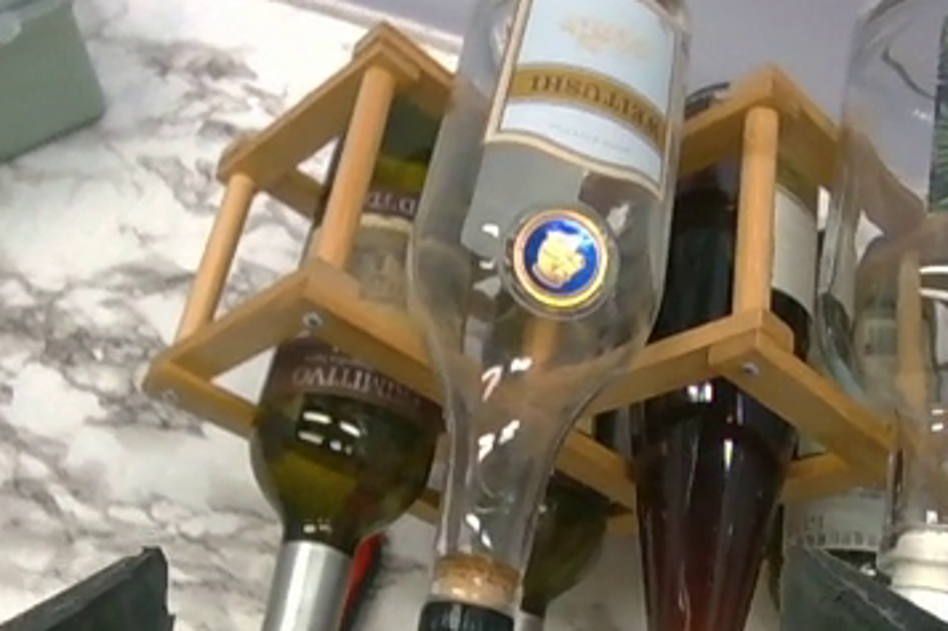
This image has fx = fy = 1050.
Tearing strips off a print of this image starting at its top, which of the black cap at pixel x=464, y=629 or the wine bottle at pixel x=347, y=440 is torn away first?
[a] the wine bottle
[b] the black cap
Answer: [a] the wine bottle
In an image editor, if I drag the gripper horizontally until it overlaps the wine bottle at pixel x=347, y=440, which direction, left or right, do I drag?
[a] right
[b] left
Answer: [b] left
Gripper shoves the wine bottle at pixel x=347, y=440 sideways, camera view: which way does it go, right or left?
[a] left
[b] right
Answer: [a] left
